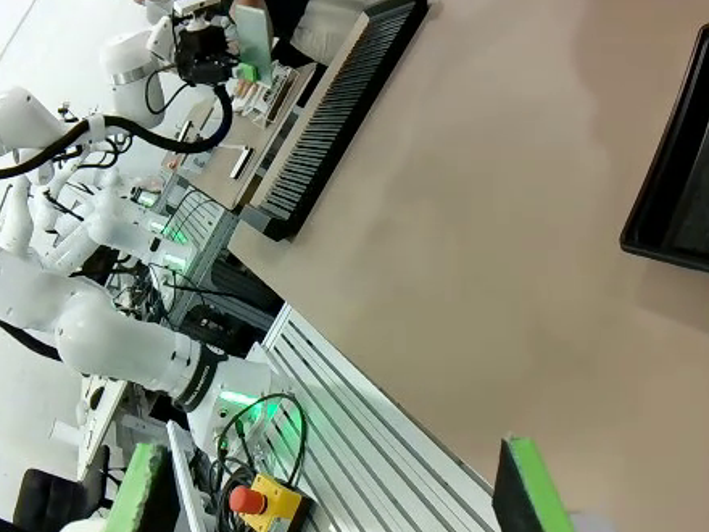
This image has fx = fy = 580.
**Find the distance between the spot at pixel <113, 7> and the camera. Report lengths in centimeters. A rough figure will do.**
444 centimeters

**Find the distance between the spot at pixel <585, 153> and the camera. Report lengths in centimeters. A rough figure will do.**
44 centimeters

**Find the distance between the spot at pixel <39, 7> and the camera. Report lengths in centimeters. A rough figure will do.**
415 centimeters

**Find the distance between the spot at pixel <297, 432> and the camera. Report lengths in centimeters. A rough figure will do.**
90 centimeters

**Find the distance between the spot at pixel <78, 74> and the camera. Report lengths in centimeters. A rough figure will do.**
450 centimeters

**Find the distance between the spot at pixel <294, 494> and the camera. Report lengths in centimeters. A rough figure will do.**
77 centimeters

